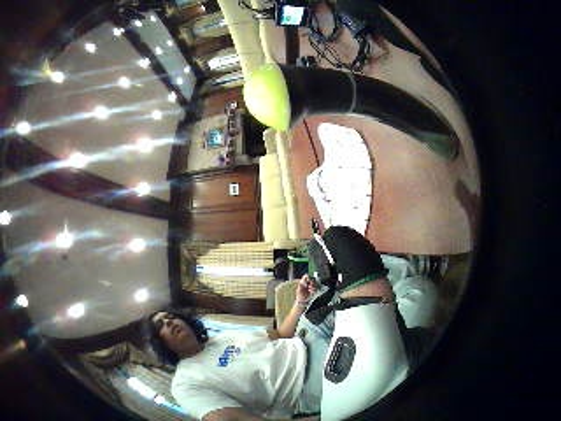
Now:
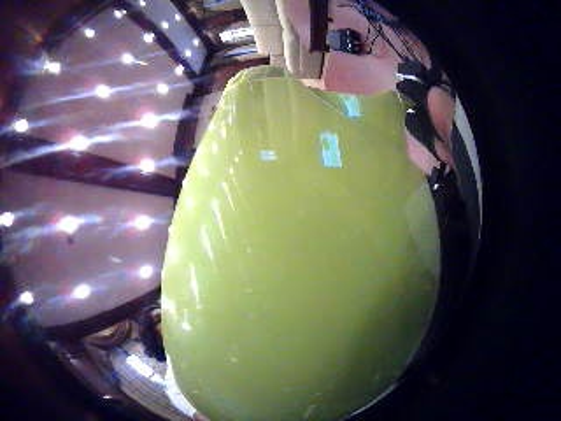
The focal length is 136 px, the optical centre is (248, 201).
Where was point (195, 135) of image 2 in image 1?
[188, 161]
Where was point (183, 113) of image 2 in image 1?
[176, 138]
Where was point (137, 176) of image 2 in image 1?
[134, 198]
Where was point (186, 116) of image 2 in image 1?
[179, 142]
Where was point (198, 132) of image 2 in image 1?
[191, 158]
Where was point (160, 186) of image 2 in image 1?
[155, 210]
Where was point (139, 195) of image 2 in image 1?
[134, 217]
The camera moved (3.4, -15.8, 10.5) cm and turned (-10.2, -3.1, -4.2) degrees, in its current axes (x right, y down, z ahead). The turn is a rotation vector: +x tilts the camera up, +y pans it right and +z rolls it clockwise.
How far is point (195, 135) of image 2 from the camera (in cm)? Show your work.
In image 1: (188, 161)
Lens distortion: too large to triangulate
Depth by eye ≈ 376.2 cm
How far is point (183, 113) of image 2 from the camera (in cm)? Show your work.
In image 1: (176, 138)
Lens distortion: too large to triangulate
Depth by eye ≈ 378.5 cm
